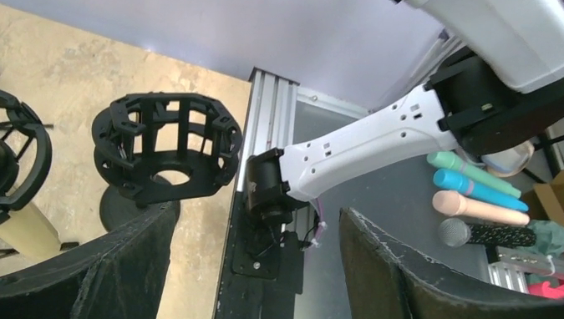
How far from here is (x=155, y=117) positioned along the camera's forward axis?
267 millimetres

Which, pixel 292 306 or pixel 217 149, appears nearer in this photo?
pixel 217 149

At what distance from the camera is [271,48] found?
0.67m

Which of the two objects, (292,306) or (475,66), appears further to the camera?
(292,306)

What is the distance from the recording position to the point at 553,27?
0.771 ft

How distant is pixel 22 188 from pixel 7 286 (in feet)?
0.47

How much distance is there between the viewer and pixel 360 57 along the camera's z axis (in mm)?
678

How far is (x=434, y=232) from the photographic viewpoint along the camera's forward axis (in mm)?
684

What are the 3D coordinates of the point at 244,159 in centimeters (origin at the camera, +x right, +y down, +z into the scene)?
(-6.5, 0.1, 61.7)

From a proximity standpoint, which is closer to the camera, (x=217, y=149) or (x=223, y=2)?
(x=217, y=149)

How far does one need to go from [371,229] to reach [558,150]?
9.088 feet

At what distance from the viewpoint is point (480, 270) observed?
68.2 centimetres

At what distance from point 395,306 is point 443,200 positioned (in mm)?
670

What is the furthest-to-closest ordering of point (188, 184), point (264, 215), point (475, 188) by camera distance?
point (475, 188) → point (264, 215) → point (188, 184)

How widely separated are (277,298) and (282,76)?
0.43m

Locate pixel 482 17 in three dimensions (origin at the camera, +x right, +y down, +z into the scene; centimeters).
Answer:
(12.6, -8.9, 22.5)

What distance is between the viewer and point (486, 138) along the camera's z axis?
311 mm

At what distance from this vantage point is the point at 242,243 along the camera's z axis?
539mm

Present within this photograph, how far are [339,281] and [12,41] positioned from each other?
25.81 inches

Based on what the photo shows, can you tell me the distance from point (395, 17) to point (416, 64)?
0.393ft

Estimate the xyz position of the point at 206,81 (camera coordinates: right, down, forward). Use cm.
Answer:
(-14.2, -14.8, 67.4)

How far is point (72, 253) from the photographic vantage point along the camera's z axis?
0.09 metres

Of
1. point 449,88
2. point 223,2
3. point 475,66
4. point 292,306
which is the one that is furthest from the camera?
point 223,2
